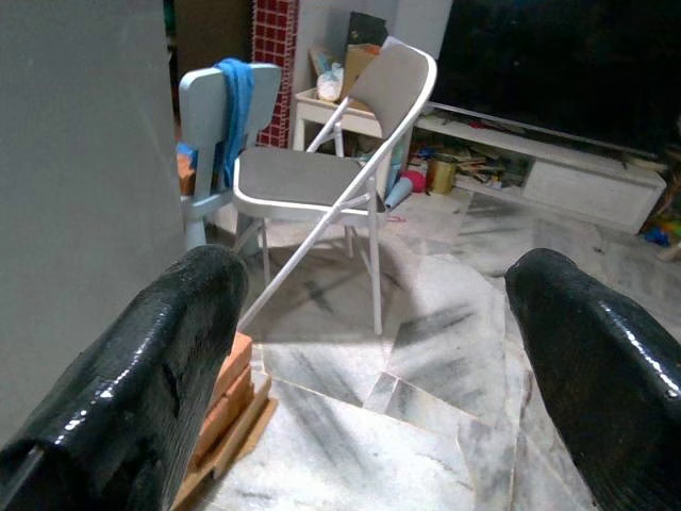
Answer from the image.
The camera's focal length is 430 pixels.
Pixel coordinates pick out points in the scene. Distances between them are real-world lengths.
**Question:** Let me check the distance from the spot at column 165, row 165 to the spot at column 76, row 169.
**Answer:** 17 cm

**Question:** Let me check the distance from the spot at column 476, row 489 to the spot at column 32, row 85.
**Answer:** 99 cm

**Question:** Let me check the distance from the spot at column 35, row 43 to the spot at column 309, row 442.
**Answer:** 83 cm

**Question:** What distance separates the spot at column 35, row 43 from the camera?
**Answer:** 39 cm

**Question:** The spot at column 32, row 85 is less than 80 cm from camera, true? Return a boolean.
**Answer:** true

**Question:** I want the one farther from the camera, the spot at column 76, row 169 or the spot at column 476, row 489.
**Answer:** the spot at column 476, row 489

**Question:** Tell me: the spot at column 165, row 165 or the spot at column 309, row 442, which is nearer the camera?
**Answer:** the spot at column 165, row 165

